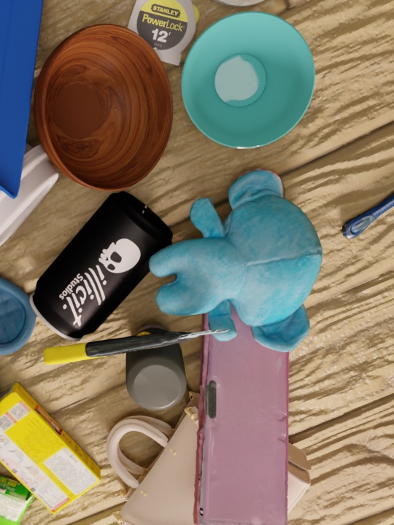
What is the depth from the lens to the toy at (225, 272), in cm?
66.1
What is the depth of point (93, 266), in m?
0.638
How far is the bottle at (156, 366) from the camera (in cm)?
69.1
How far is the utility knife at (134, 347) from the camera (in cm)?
64.9
